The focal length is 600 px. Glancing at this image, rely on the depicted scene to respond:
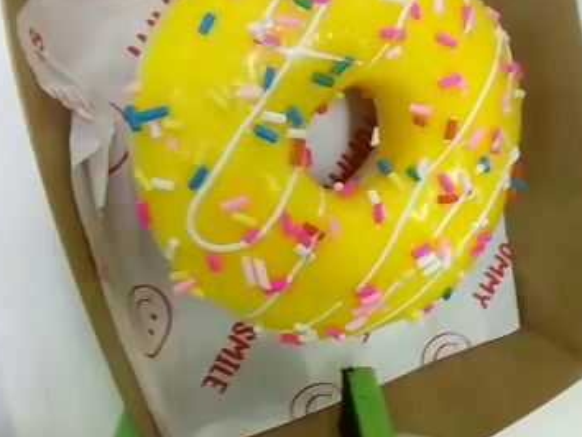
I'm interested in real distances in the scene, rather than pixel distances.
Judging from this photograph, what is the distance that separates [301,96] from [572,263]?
0.316 ft

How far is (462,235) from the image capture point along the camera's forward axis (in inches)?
4.90

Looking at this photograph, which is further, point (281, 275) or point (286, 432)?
point (286, 432)

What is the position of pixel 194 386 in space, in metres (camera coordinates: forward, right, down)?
(0.152, -0.026, 0.045)

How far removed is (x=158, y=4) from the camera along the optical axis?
0.12 m

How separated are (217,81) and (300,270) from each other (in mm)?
40

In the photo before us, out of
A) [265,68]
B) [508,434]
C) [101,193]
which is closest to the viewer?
[265,68]

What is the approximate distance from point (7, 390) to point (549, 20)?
169mm

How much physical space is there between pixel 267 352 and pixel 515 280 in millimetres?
82

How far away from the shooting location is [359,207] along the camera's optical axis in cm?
11.8

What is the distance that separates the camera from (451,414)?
0.15 metres

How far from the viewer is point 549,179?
0.16 m

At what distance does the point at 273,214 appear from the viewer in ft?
0.37

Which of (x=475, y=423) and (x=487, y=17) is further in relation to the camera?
(x=475, y=423)

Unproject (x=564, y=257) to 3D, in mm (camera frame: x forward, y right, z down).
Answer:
(157, 78, 11)

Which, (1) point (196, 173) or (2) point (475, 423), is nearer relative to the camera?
(1) point (196, 173)

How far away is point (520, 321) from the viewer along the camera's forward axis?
0.18 metres

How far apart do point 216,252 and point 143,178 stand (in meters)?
0.02

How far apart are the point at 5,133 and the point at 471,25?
0.343 feet

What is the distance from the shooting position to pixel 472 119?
0.12 m

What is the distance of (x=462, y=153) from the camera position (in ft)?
0.39

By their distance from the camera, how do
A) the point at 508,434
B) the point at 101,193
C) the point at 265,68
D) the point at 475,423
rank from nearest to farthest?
the point at 265,68, the point at 101,193, the point at 475,423, the point at 508,434

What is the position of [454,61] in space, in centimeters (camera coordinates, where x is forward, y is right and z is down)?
(11.5, 3.3, -3.2)
